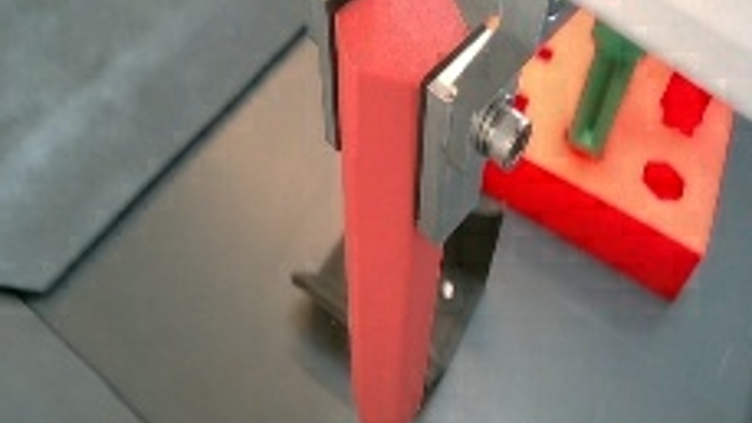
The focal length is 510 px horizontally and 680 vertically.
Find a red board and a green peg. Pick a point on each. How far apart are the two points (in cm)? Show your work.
Red board: pixel (645, 208), depth ≈ 40.3 cm
Green peg: pixel (615, 57), depth ≈ 36.9 cm
Gap across the image ≈ 8.9 cm
Depth gap = 40.3 - 36.9 = 3.4 cm
Straight-line distance = sqrt(gap across the image^2 + depth gap^2) = sqrt(8.9^2 + 3.4^2) = 9.5 cm
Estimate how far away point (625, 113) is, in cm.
45.2
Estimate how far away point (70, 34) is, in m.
0.43
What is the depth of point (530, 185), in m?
0.44
